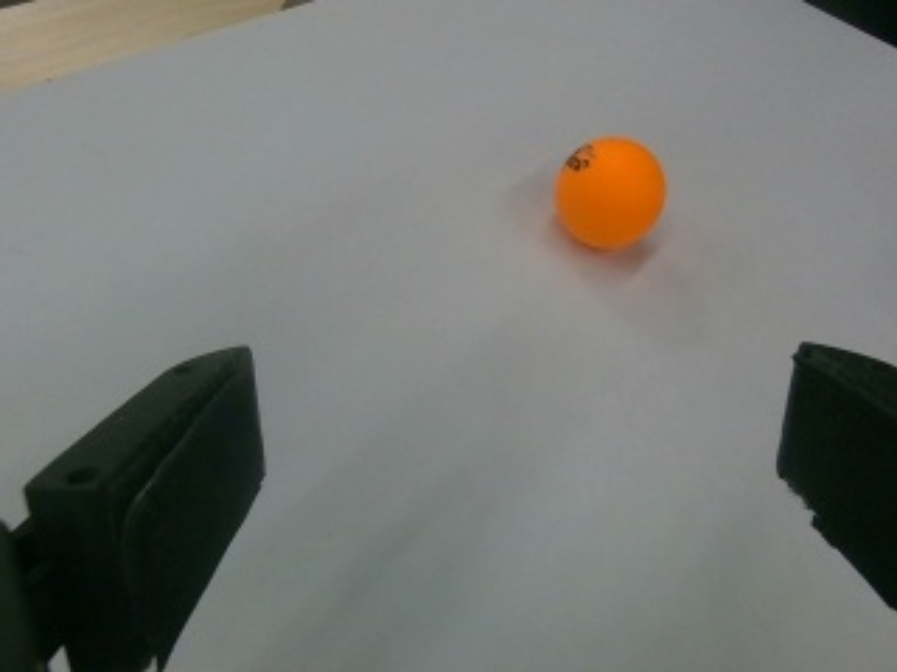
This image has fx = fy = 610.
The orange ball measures 3.8 cm across.
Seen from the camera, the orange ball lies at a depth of 20.9 cm.
